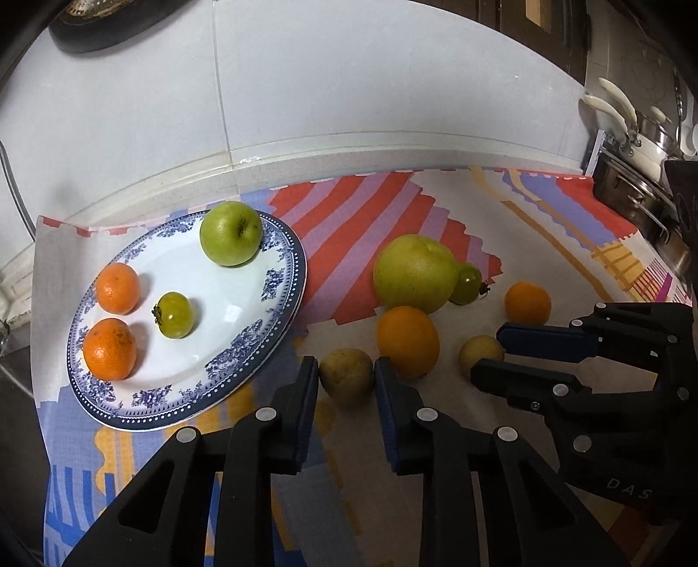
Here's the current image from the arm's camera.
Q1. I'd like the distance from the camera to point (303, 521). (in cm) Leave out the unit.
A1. 8.7

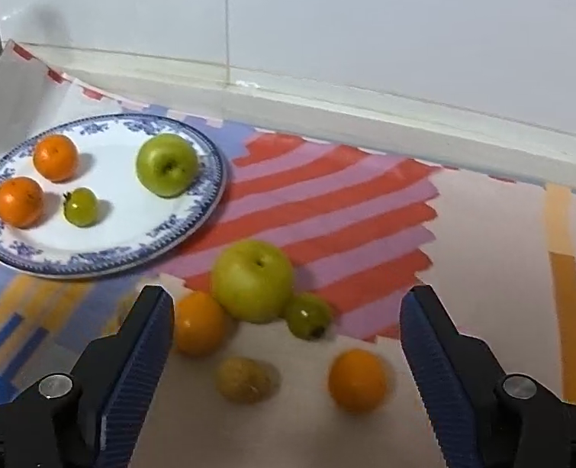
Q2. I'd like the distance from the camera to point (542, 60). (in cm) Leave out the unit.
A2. 32.5

